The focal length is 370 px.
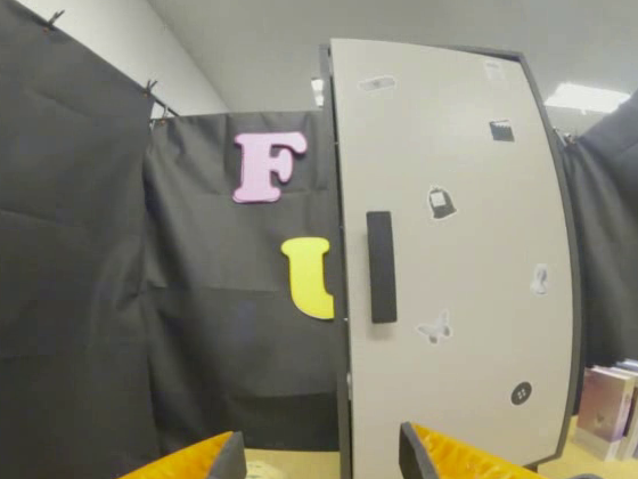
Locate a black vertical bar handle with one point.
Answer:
[383, 267]

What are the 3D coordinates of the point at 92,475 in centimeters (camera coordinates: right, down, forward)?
(-68.4, 82.2, 72.2)

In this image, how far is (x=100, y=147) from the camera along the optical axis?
107.8 cm

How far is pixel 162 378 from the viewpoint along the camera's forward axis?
1138 millimetres

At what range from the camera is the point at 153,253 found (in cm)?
125.9

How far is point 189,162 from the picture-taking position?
54.43 inches

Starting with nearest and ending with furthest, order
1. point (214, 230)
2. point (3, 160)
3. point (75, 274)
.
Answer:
point (3, 160) → point (75, 274) → point (214, 230)

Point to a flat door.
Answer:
[459, 281]

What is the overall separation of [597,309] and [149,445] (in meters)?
1.758

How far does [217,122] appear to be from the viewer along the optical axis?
1452mm

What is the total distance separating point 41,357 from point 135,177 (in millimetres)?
848

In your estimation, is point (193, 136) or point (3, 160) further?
point (193, 136)

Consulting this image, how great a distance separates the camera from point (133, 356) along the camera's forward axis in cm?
109.0

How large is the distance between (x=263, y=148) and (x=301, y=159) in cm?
16.1

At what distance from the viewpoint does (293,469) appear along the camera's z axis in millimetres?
745

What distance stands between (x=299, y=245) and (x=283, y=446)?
0.814 m

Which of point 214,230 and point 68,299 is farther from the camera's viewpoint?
point 214,230

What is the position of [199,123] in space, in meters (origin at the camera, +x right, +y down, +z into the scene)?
(-0.514, -0.570, 1.445)

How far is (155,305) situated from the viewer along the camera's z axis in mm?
1209
